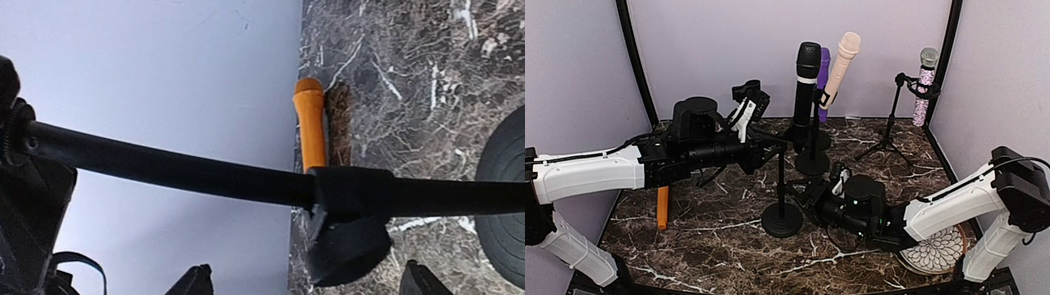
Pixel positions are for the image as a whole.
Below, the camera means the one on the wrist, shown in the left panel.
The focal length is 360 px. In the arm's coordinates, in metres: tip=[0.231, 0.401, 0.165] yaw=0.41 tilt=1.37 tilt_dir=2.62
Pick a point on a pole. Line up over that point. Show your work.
Pole: pixel (190, 173)
Going straight down, the gripper lands at: (335, 284)
Error right in the image ≈ -0.012 m
Error up in the image ≈ 0.033 m
Image right, in the arm's axes = (cos(yaw), sin(yaw)) = (cos(0.41), sin(0.41)) = (0.917, 0.399)
Image up, in the arm's axes = (-sin(yaw), cos(yaw)) = (-0.399, 0.917)
Move = error right × image right + error up × image up = -0.012 × (0.917, 0.399) + 0.033 × (-0.399, 0.917) = (-0.024, 0.025) m
Target = tip + move = (0.231, 0.401) + (-0.024, 0.025) = (0.207, 0.426) m
Distance to move = √((-0.024)² + 0.025²) = 0.035 m
Lined up already (within 0.02 m)? 0.035 ≥ 0.02, so no
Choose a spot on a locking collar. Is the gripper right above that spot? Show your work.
Locking collar: pixel (348, 191)
Going straight down, the gripper lands at: (335, 284)
Error right in the image ≈ -0.005 m, ignoring height (the point only appears right of the landing spot because of the viewpoint)
Error up in the image ≈ 0.031 m
Image right, in the arm's axes = (cos(yaw), sin(yaw)) = (cos(0.41), sin(0.41)) = (0.917, 0.399)
Image up, in the arm's axes = (-sin(yaw), cos(yaw)) = (-0.399, 0.917)
Move = error right × image right + error up × image up = -0.005 × (0.917, 0.399) + 0.031 × (-0.399, 0.917) = (-0.017, 0.026) m
Target = tip + move = (0.231, 0.401) + (-0.017, 0.026) = (0.214, 0.427) m
Distance to move = √((-0.017)² + 0.026²) = 0.031 m
Lined up (within 0.02 m)? 0.031 ≥ 0.02, so no
